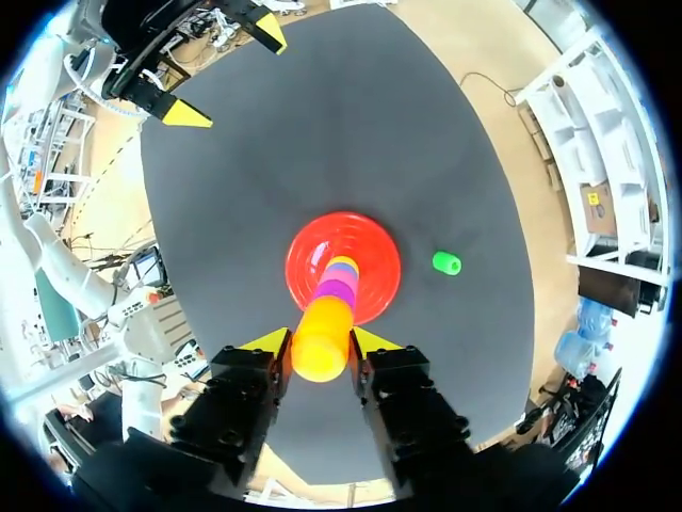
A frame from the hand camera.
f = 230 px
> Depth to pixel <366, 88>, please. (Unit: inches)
12.0 in
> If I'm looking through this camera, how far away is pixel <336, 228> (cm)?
31.2 cm
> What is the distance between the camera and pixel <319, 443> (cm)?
37.5 cm
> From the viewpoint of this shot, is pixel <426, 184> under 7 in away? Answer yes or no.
No
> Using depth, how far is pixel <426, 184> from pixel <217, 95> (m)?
0.428 m
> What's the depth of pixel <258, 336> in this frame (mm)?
367 mm
